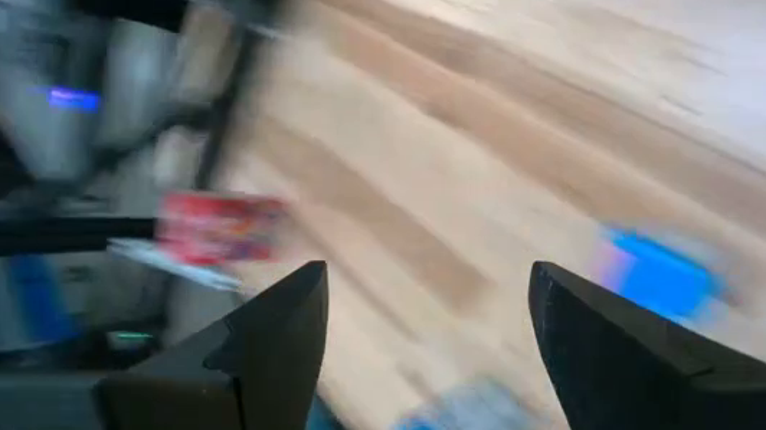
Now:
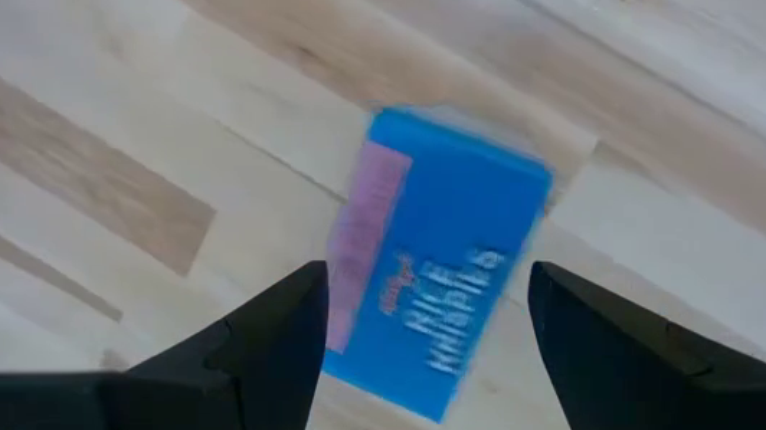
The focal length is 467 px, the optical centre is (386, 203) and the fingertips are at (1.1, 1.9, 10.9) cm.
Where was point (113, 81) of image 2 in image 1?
[440, 192]
